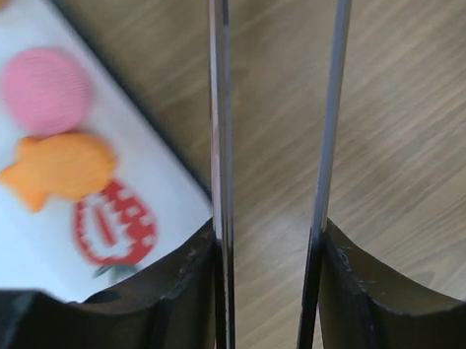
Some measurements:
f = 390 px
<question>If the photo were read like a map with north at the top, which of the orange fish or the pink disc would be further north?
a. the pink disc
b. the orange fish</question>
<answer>a.</answer>
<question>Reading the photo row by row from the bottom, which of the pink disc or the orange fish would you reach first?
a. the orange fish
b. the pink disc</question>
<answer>a.</answer>
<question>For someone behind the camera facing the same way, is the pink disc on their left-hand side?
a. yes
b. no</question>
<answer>a.</answer>
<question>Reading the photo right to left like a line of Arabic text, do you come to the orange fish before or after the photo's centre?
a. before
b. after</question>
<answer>b.</answer>
